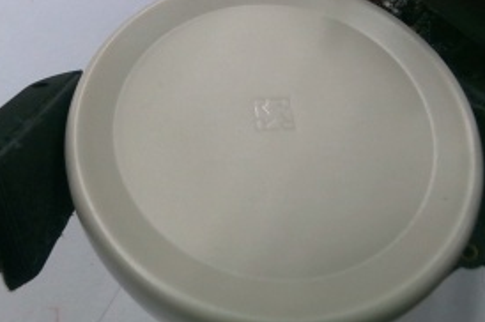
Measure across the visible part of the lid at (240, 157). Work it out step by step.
True size ≈ 8.1 cm
Edges: (68, 157), (478, 157)
Size in pixels = 478 - 68 = 410 px
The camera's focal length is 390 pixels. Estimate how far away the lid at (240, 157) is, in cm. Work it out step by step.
Depth = focal length × true size / size in pixels = 390 × 8.1 / 410 = 7.7 cm
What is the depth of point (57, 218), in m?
0.080
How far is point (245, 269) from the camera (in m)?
0.066
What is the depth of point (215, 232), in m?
0.070
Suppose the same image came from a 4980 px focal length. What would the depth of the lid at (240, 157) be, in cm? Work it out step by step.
Depth = focal length × true size / size in pixels = 4980 × 8.1 / 410 = 98.4 cm
